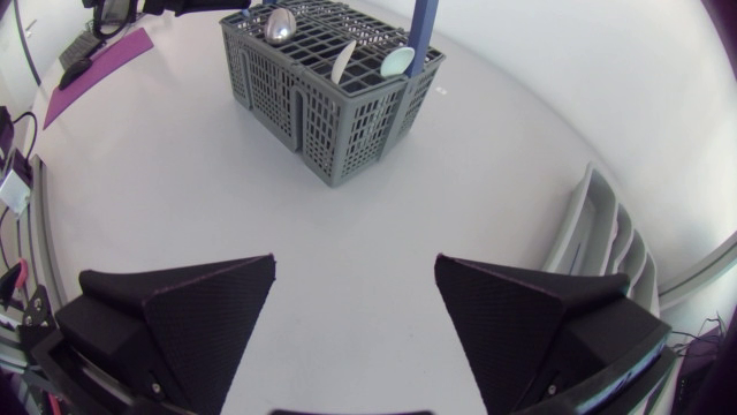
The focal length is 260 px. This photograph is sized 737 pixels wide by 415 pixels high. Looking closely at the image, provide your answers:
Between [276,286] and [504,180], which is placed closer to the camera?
[276,286]

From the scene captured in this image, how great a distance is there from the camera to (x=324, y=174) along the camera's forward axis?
0.863 feet

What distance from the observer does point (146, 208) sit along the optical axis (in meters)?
0.219

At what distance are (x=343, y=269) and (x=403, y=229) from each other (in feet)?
0.240

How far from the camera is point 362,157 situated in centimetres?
25.9

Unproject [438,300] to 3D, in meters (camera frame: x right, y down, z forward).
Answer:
(0.076, 0.100, 0.225)

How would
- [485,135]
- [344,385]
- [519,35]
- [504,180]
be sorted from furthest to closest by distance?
1. [519,35]
2. [485,135]
3. [504,180]
4. [344,385]

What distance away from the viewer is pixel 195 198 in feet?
0.778

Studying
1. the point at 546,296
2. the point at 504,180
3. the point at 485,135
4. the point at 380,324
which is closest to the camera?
the point at 546,296

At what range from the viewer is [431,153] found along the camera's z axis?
321 millimetres

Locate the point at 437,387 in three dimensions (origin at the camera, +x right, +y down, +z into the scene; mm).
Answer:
(71, 173, 180)

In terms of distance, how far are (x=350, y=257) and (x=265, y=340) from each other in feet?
0.354

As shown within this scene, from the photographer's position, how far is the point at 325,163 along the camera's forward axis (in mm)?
248

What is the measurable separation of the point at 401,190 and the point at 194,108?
30.1 centimetres

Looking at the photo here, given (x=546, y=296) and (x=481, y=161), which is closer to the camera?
(x=546, y=296)

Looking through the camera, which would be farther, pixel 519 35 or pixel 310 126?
pixel 519 35

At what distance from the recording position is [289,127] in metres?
0.260

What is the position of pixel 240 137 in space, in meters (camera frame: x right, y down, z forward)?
(-0.142, -0.068, 0.287)

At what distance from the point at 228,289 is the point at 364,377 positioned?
17.9 cm

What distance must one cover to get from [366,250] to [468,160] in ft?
0.625

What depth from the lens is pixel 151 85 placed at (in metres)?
0.318

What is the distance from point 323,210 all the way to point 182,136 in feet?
0.690

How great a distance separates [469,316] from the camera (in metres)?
0.072
